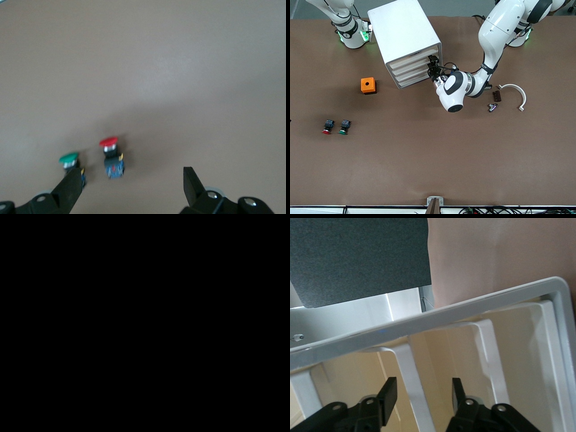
<question>How far am I from the red button at (112, 156), measured at the fingertips?
[A] 40.3 cm
[B] 77.6 cm
[C] 21.0 cm</question>
<answer>[C] 21.0 cm</answer>
<question>Figure out the distance from the fingertips to the green button at (70, 160).
[A] 88.5 cm
[B] 13.3 cm
[C] 25.0 cm
[D] 47.0 cm</question>
<answer>[C] 25.0 cm</answer>
